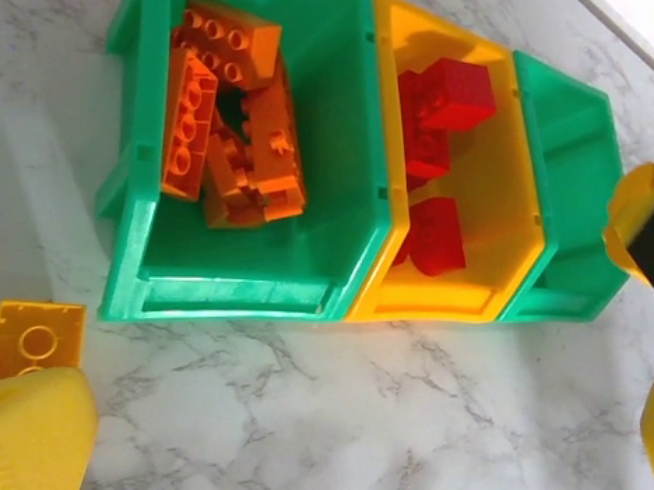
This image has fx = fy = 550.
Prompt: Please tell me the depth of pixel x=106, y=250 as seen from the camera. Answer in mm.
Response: 267 millimetres

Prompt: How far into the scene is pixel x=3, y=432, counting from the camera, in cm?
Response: 7.5 centimetres

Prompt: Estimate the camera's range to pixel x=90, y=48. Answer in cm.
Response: 28.5 centimetres

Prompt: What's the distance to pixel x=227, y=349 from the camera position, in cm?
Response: 28.9 centimetres

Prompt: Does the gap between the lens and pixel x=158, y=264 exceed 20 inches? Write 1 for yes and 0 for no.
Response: 0

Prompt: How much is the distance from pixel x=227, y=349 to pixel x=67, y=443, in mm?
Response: 200 millimetres

